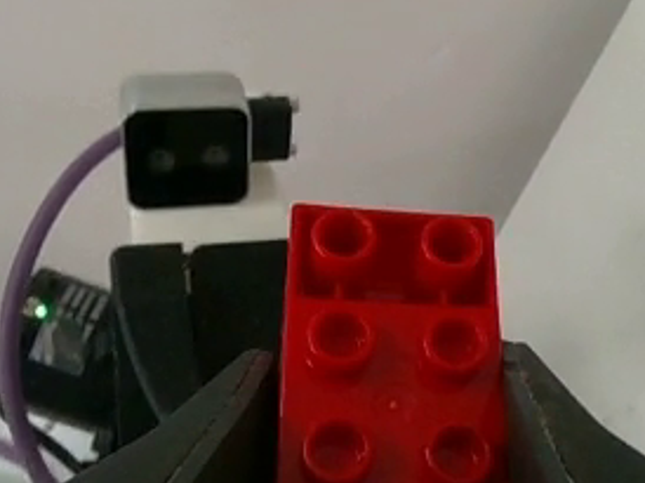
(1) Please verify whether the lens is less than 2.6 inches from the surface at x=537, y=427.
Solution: no
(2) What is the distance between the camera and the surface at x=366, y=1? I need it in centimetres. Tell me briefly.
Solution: The range from the camera to the surface at x=366, y=1 is 77.4 centimetres.
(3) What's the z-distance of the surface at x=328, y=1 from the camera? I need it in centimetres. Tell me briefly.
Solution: In this image, the depth of the surface at x=328, y=1 is roughly 77.0 centimetres.
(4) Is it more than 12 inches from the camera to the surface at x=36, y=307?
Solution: yes
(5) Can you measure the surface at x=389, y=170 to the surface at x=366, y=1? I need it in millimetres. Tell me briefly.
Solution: Between the surface at x=389, y=170 and the surface at x=366, y=1, the distance is 147 millimetres.
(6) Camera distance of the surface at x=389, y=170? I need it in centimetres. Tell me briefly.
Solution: Measured from the camera, the surface at x=389, y=170 is 82.2 centimetres away.
